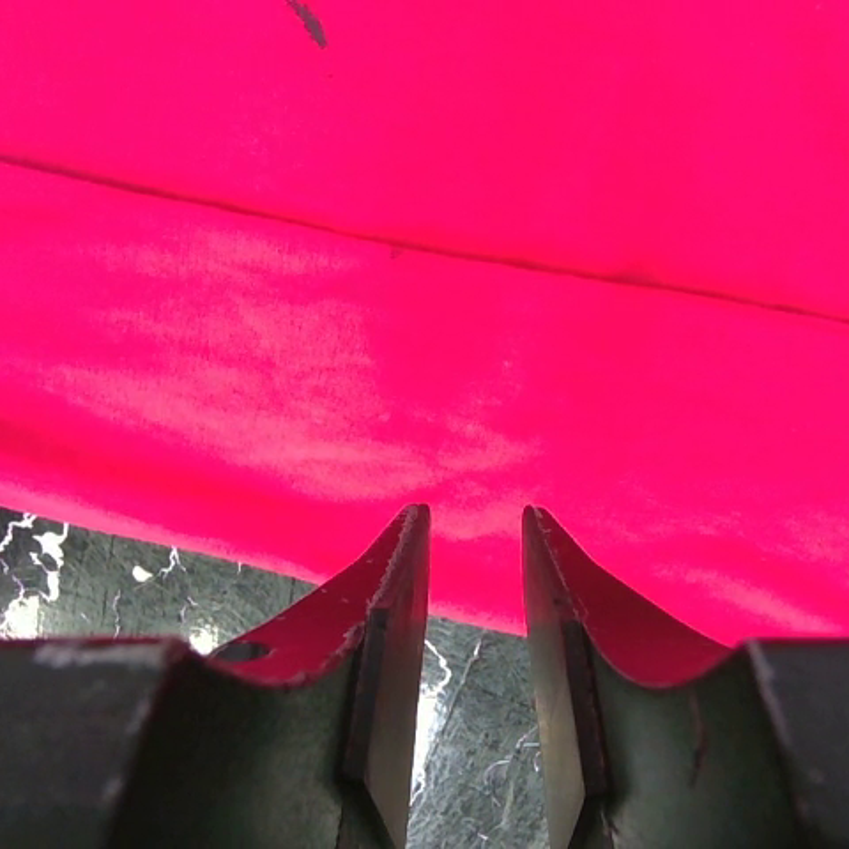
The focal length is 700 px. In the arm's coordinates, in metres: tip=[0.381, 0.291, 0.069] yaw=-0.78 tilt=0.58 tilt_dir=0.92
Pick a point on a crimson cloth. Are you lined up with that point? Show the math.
Crimson cloth: pixel (673, 273)
Where the gripper would land: (491, 446)
Offset right in the image ≈ 0.048 m
Offset up in the image ≈ 0.049 m
Image right, in the arm's axes = (cos(yaw), sin(yaw)) = (cos(-0.78), sin(-0.78)) = (0.711, -0.703)
Image up, in the arm's axes = (-sin(yaw), cos(yaw)) = (0.703, 0.711)
Move = offset right × image right + offset up × image up = 0.048 × (0.711, -0.703) + 0.049 × (0.703, 0.711) = (0.069, 0.001) m
Target = tip + move = (0.381, 0.291) + (0.069, 0.001) = (0.450, 0.292) m
Distance to move = √(0.069² + 0.001²) = 0.069 m
Lined up (within 0.02 m)? 0.069 ≥ 0.02, so no
